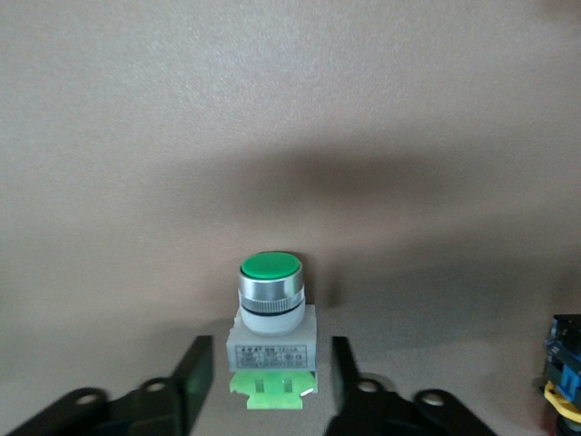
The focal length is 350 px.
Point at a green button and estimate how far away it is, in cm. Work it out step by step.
Pixel: (270, 265)
Edges: (241, 265), (300, 265)
Span in the image = 300 - 241 = 59 px
Real span ~ 2.5 cm
Distance from the camera = focal length * real span / span in the image = 350 * 2.5 / 59 = 14.8 cm
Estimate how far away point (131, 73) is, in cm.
14.0
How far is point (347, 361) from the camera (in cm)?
13.4
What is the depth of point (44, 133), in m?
0.149
